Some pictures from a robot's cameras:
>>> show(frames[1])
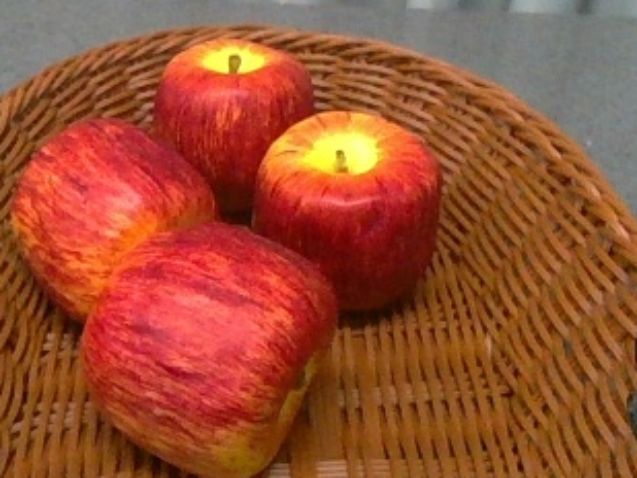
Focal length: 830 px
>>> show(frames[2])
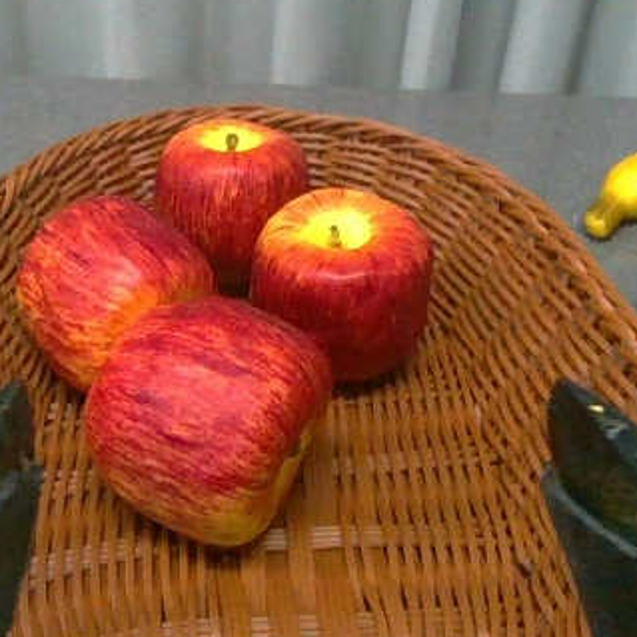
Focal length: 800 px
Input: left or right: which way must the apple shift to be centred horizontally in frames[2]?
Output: right
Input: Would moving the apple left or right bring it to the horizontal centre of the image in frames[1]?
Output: right
